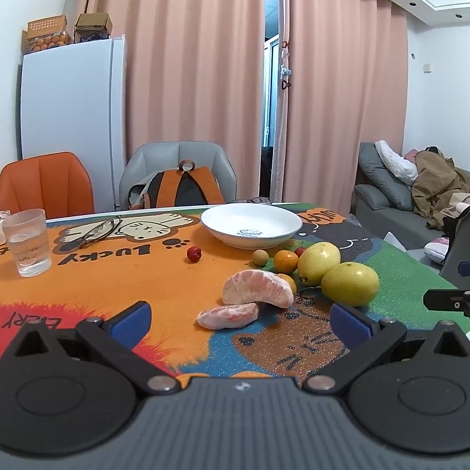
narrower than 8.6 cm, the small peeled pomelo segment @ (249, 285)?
yes
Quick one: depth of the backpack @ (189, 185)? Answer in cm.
around 97.9 cm
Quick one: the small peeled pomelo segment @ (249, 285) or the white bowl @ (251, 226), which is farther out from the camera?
the white bowl
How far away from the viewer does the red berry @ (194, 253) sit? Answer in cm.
around 44.0 cm
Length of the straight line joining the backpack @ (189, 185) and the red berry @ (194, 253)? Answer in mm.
around 595 mm
